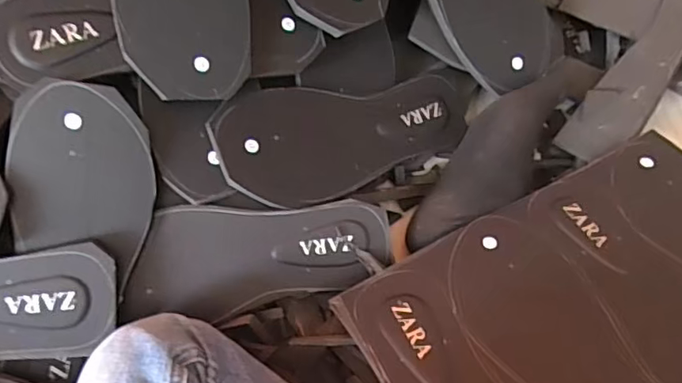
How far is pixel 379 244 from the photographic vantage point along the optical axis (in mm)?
459

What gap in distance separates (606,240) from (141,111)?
1.270 feet

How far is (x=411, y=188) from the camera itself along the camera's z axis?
0.53 meters

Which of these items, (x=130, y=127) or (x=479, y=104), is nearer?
(x=130, y=127)

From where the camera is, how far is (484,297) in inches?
16.28

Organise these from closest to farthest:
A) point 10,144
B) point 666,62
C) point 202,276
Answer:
point 10,144, point 202,276, point 666,62

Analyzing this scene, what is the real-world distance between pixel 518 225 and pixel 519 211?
1.5 cm

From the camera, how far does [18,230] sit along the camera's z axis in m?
0.39

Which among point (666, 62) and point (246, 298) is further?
point (666, 62)

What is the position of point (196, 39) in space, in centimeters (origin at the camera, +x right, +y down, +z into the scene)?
(-11.4, -12.0, 42.1)

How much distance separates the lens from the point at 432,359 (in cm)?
38.4

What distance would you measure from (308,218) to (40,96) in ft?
0.72

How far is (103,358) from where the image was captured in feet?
1.18

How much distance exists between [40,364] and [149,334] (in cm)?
10.8

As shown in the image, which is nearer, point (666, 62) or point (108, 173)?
point (108, 173)

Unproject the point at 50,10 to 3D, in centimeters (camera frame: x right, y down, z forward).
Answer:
(-21.7, -13.5, 39.9)

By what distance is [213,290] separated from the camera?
0.45m

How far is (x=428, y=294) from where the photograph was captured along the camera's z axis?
16.36 inches

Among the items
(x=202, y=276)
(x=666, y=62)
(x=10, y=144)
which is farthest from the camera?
(x=666, y=62)

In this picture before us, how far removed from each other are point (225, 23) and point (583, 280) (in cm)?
34.6

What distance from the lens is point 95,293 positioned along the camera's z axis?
0.40 metres

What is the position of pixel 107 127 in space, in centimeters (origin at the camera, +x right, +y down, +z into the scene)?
(-17.5, -4.8, 40.2)

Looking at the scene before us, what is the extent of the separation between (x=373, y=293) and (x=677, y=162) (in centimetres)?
30.4
